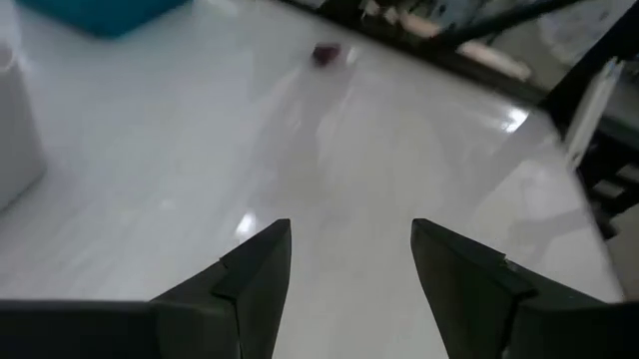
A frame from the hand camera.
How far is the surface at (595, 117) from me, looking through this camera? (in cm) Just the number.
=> 41.8
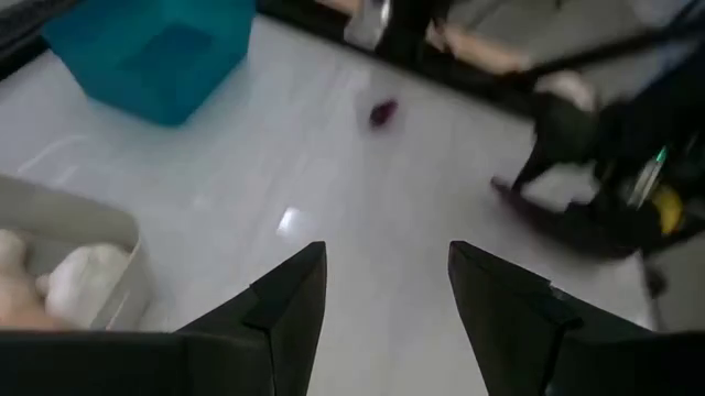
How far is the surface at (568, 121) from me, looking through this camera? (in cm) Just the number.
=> 29.4
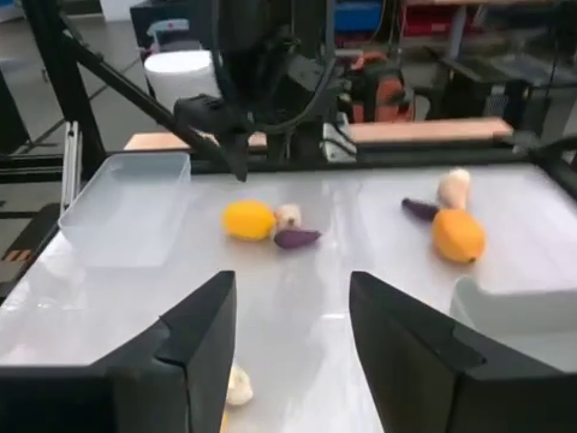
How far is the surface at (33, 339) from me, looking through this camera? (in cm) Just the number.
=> 38.0
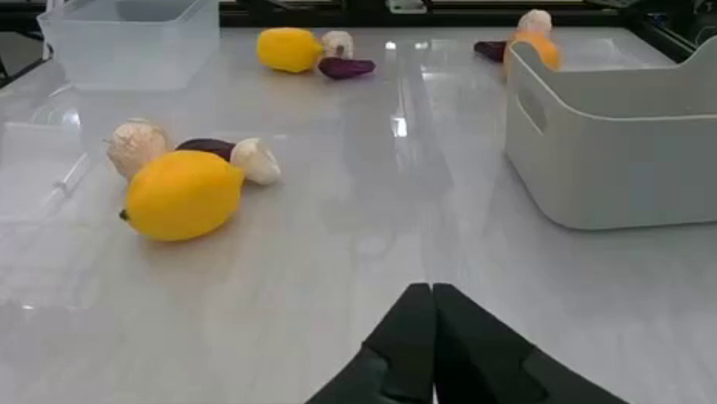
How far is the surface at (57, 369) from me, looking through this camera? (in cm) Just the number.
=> 23.1
